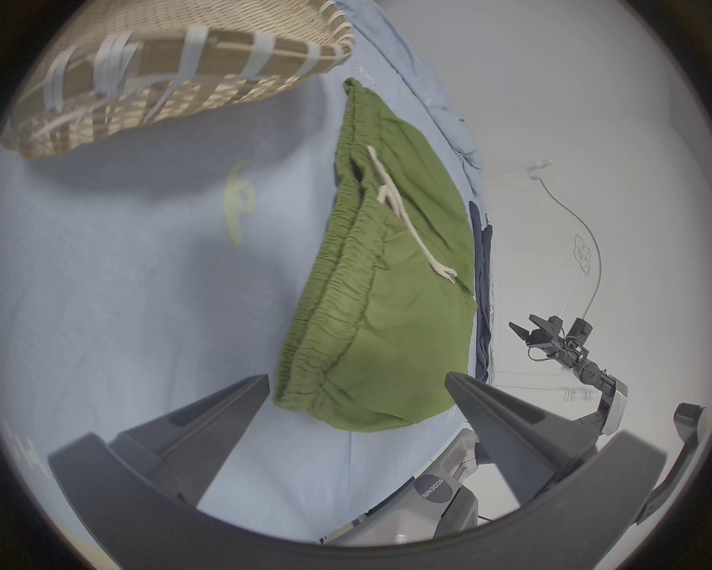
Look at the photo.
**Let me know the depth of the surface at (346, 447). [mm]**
139 millimeters

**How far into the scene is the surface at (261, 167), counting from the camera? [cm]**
10.8 centimeters

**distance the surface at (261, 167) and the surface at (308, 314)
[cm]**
10.4 centimeters

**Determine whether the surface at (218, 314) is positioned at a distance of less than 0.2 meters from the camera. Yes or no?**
Yes

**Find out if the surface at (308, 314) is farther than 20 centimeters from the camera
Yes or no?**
No

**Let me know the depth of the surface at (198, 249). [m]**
0.082 meters

